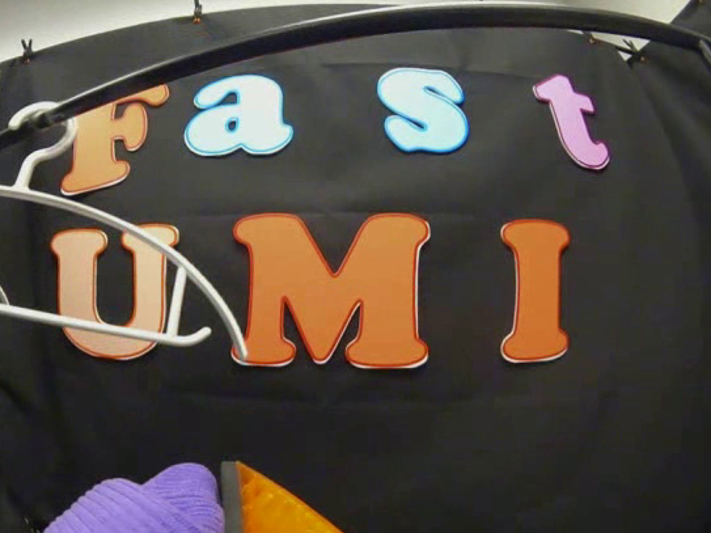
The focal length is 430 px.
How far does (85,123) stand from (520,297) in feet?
3.751

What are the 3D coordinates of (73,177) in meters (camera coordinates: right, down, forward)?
(-0.676, -0.268, 0.851)

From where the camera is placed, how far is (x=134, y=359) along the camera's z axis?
79.8 centimetres

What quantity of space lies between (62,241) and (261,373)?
1.978 ft

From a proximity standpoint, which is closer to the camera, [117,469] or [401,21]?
[401,21]

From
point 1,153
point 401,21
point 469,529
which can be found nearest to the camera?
point 401,21

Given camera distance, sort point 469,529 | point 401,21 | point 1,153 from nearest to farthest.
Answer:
point 401,21 < point 469,529 < point 1,153

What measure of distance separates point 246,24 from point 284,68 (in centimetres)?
23.5

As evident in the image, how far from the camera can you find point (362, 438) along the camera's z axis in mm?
783

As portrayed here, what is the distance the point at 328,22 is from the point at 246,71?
0.846 meters

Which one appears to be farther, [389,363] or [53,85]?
[53,85]

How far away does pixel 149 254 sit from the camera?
81.8cm

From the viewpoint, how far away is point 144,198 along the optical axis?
0.847m

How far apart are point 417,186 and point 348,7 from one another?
0.639 metres

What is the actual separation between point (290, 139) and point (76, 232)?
0.564 metres

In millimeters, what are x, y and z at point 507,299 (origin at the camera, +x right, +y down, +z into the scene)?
(317, 69, 827)

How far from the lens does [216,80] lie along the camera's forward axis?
918mm

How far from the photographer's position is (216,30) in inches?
37.68

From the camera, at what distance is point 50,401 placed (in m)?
0.771

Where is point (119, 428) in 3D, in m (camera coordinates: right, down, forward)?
(-0.501, 0.422, 0.767)

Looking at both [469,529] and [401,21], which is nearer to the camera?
[401,21]

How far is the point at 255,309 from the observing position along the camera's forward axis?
809 mm

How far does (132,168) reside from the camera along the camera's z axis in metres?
0.861
